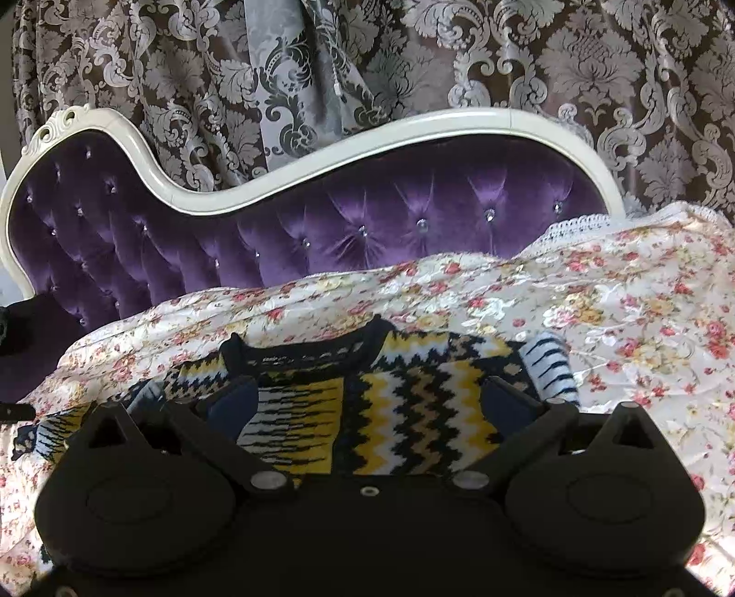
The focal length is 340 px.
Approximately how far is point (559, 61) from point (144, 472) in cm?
54.1

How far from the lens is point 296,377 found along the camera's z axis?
0.292m

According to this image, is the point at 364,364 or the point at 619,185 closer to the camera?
the point at 364,364

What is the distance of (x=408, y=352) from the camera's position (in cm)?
28.6

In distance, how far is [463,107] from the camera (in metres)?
0.411

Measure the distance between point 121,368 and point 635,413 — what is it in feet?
1.687

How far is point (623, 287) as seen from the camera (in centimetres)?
28.2

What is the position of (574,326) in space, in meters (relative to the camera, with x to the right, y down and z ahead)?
(0.178, 0.022, 0.265)

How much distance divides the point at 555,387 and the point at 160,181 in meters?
0.707

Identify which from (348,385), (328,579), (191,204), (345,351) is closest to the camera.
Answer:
(328,579)

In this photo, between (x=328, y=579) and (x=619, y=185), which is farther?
(x=619, y=185)

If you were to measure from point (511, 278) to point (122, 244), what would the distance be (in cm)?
69.9

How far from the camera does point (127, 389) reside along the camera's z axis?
34.6 centimetres

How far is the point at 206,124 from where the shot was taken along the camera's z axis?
545 mm

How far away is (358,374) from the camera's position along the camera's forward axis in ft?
0.894

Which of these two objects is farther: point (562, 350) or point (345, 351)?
point (345, 351)

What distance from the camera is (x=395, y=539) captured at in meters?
0.043

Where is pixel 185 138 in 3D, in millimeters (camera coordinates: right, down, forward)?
(-337, -293, 499)

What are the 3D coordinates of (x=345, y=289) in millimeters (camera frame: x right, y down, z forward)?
(-35, -16, 437)

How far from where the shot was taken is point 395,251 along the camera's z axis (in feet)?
1.545

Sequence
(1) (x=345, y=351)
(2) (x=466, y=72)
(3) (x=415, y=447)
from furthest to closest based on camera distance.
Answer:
(2) (x=466, y=72) > (1) (x=345, y=351) > (3) (x=415, y=447)

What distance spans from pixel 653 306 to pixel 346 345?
306mm

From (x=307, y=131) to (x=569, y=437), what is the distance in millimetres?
499
